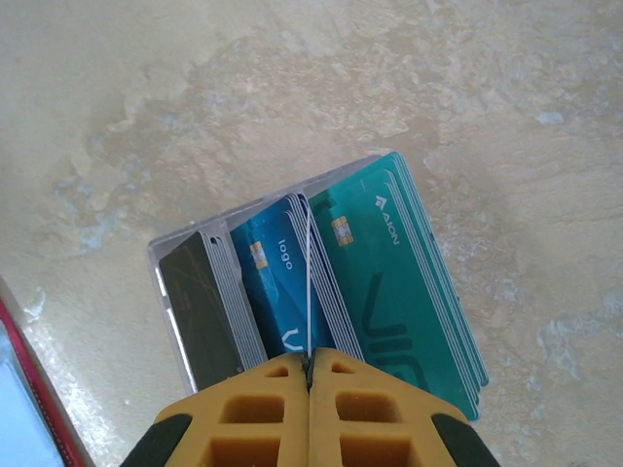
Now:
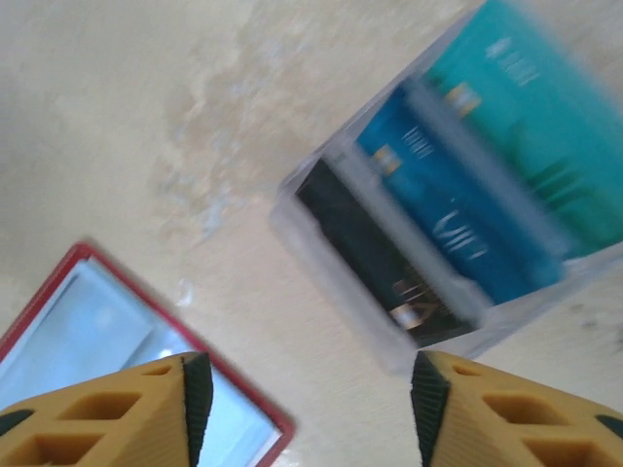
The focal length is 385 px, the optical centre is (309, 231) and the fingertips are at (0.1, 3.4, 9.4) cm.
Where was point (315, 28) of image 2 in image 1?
[266, 94]
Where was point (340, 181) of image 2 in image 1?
[208, 261]
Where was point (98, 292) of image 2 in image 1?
out of view
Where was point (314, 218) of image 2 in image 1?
[167, 292]
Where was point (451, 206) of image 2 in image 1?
[296, 324]
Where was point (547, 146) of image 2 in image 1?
[393, 307]
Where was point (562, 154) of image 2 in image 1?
[401, 320]
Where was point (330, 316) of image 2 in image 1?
[172, 376]
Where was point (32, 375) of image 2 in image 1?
out of view
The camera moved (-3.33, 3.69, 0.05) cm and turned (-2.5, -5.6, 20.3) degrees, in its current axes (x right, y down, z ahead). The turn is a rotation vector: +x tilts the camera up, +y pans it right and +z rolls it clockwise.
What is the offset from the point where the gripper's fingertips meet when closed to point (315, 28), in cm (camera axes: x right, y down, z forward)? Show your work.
In image 1: (266, 94)
Lens distortion: small
Without the rotation = (266, 94) rotated by (2.5, 5.6, -20.3) degrees = (255, 94)
Parallax in y = 94 − 28 = 66 px
Pixels from centre = 94 − 231 = -137 px
Depth = (focal length × move down − pixels from centre × move ahead) / parallax = (385 × 3.69 − (-137) × 0.05) / 66 = (1420.65 − (-6.85)) / 66 = 1427.5 / 66 = 21.6 cm
Right of the camera = (x − centre x) × depth / focal length = (315 − 309) × 21.6 / 385 = 0.3 cm
Down from the camera = (y − centre y) × depth / focal length = (28 − 231) × 21.6 / 385 = -11.4 cm
From the fingertips = (right, down, depth) − fingertips = (0.3, -11.4, 21.6) − (0.1, 3.4, 9.4) = (0.2, -14.8, 12.2) cm
Between the fingers? no
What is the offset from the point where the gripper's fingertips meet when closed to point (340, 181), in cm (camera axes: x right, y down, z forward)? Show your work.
In image 1: (208, 261)
Lens distortion: small
Without the rotation = (208, 261) rotated by (2.5, 5.6, -20.3) degrees = (260, 270)
Parallax in y = 270 − 181 = 89 px
Pixels from centre = 270 − 231 = 39 px
Depth = (focal length × move down − pixels from centre × move ahead) / parallax = (385 × 3.69 − 39 × 0.05) / 89 = (1420.65 − 1.95) / 89 = 1418.7 / 89 = 15.9 cm
Right of the camera = (x − centre x) × depth / focal length = (340 − 309) × 15.9 / 385 = 1.3 cm
Down from the camera = (y − centre y) × depth / focal length = (181 − 231) × 15.9 / 385 = -2.1 cm
From the fingertips = (right, down, depth) − fingertips = (1.3, -2.1, 15.9) − (0.1, 3.4, 9.4) = (1.2, -5.5, 6.5) cm
Between the fingers? no
